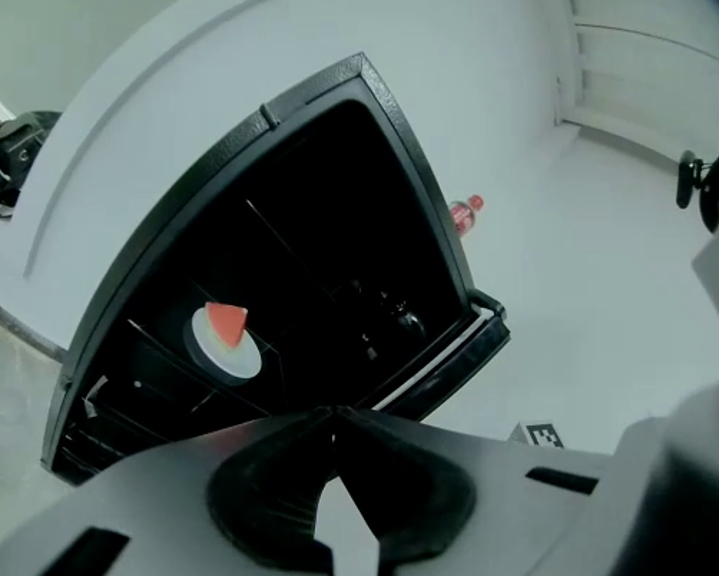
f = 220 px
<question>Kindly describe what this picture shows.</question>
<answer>The picture shows a wide-angle view from above a gripper of a dark, open container on a white surface, with a reddish wedge on a pale round object inside it, a red-capped bottle beside it, and a black-and-white square marker nearby.</answer>
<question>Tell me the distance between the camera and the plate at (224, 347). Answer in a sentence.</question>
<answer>The range from the camera to the plate at (224, 347) is 312 mm.</answer>
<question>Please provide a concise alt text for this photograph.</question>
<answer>A gripper is positioned in front of an open black container with a red wedge-shaped item on a white round object inside.</answer>
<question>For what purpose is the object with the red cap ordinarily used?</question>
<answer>It appears to be a bottle, which is ordinarily used to hold liquid.</answer>
